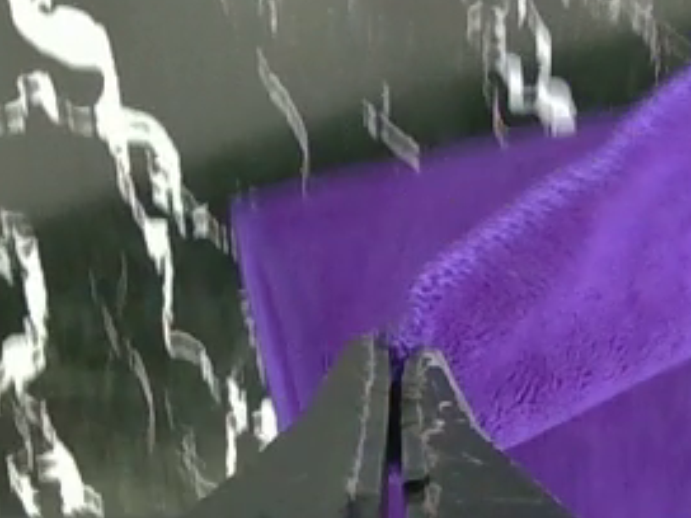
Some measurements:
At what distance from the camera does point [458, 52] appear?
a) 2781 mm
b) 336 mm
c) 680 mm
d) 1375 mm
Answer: b
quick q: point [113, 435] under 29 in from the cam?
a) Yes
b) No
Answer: a
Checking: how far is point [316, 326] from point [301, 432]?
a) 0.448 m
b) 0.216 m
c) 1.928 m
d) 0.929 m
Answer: b
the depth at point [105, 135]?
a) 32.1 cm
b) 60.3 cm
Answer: a
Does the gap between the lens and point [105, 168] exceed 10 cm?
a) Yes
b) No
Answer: a
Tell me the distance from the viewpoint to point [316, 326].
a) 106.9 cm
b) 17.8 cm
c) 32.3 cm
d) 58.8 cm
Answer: c
